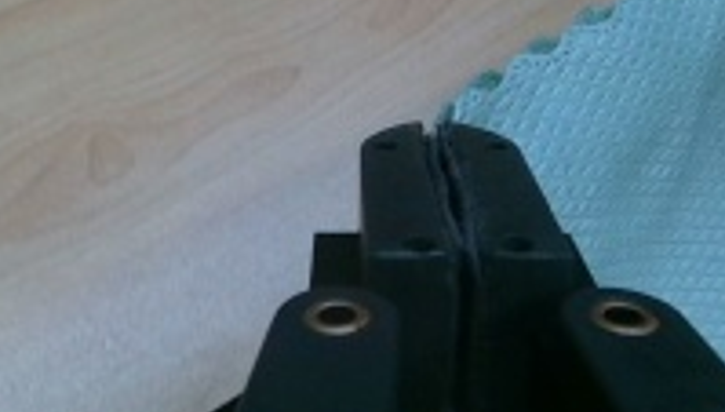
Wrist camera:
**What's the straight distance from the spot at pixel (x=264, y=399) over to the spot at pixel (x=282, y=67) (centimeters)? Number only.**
17.0

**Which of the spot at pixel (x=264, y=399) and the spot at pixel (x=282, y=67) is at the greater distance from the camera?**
spot at pixel (x=282, y=67)

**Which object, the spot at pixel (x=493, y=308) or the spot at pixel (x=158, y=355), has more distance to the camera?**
spot at pixel (x=158, y=355)

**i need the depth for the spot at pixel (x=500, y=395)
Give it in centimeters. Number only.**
8.0

